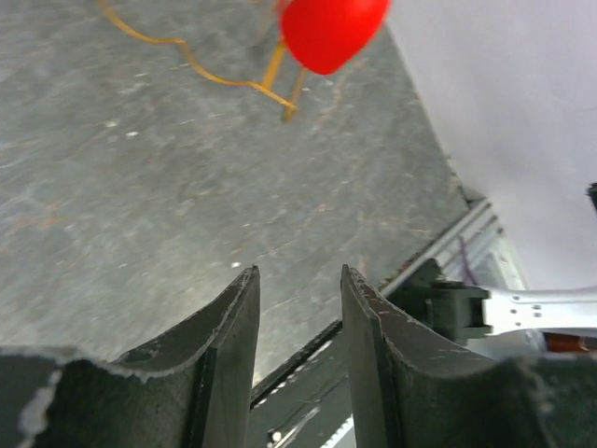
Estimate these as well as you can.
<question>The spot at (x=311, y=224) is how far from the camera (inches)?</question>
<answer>23.4</answer>
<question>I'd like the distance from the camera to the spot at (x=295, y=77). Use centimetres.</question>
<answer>60.9</answer>
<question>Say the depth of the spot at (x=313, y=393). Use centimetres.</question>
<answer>56.5</answer>
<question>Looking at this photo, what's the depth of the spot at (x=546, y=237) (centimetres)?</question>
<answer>75.5</answer>
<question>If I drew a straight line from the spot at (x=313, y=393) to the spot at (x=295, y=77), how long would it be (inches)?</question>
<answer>18.2</answer>
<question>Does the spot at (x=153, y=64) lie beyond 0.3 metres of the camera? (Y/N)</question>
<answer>Y</answer>
